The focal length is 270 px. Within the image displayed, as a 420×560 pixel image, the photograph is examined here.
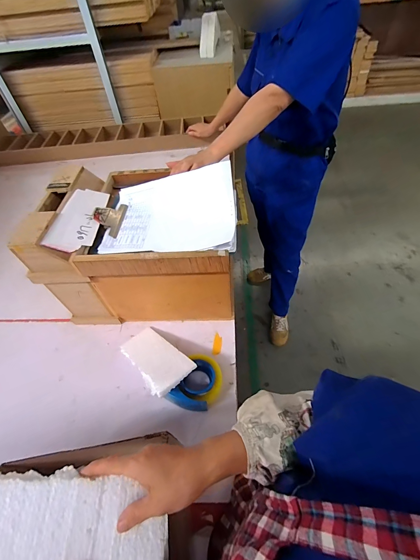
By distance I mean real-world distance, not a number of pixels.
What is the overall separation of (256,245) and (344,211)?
0.792 meters

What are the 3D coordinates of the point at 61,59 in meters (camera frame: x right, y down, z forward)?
(-0.845, -1.254, 1.519)

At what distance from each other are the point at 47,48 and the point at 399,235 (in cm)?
252.1

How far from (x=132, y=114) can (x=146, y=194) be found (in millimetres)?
1274

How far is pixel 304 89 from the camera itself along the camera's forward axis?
2.523 ft

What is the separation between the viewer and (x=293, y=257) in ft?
4.259

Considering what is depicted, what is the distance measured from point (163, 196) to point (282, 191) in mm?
608

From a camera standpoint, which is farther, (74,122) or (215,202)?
(74,122)

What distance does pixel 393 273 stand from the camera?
1779 millimetres

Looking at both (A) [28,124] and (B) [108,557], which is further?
(A) [28,124]

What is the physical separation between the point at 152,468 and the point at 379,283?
189.6cm

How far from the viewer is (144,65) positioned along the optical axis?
1.410m

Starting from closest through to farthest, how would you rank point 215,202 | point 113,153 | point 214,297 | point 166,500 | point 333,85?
1. point 166,500
2. point 215,202
3. point 214,297
4. point 333,85
5. point 113,153

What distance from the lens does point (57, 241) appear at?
561 millimetres

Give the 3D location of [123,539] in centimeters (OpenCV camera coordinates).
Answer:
(-9.4, 28.2, 28.9)

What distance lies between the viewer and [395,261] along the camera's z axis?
1.876 metres

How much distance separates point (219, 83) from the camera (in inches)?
56.89

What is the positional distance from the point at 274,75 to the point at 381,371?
57.67 inches

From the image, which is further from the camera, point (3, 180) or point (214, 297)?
point (3, 180)

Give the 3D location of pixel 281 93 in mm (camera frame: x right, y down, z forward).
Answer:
(185, -484, 693)

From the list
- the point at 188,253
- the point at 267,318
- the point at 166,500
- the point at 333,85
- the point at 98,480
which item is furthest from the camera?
the point at 267,318

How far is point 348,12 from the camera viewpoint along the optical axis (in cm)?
65.3

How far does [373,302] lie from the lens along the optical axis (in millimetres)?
1721
